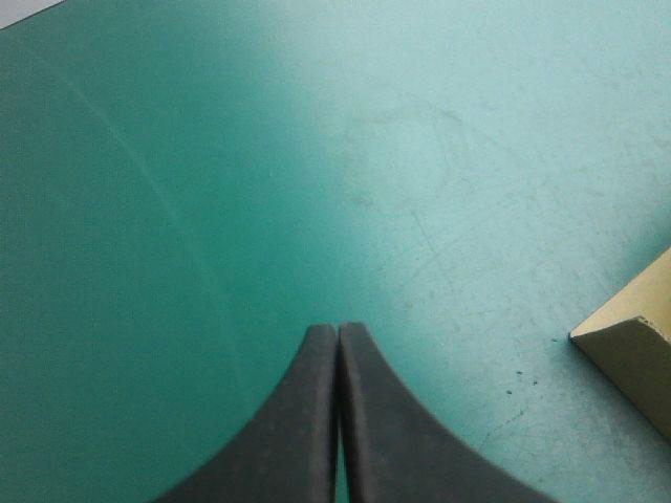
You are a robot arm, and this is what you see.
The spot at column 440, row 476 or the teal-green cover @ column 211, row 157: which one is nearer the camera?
the spot at column 440, row 476
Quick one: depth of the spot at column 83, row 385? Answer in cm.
36.8 cm
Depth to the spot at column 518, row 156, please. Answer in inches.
14.2 in
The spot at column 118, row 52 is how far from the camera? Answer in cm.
44.4 cm
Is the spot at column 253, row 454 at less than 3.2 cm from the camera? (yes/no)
no
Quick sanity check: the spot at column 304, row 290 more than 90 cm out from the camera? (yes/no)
no
